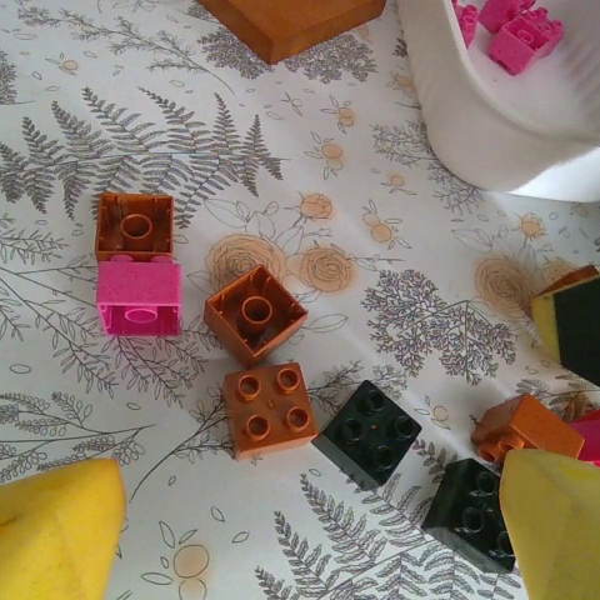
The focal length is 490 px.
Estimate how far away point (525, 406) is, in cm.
20.6
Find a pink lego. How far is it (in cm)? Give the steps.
Position in the image: (139, 294)
Opposite edges: (96, 295), (180, 295)
Size in pixels = 180 - 96 = 84 px
True size ≈ 3.1 cm
Distance = focal length × true size / size in pixels = 490 × 3.1 / 84 = 18.1 cm
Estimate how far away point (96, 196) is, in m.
0.239
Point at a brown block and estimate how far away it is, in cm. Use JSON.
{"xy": [278, 28], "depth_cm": 30.5}
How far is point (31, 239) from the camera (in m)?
0.221
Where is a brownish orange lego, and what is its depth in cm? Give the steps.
Position in the image: (266, 399)
Opposite edges: (260, 368), (278, 450)
Size in pixels = √((278 - 260)² + (450 - 368)²) = 84 px
True size ≈ 3.3 cm
Distance = focal length × true size / size in pixels = 490 × 3.3 / 84 = 19.2 cm
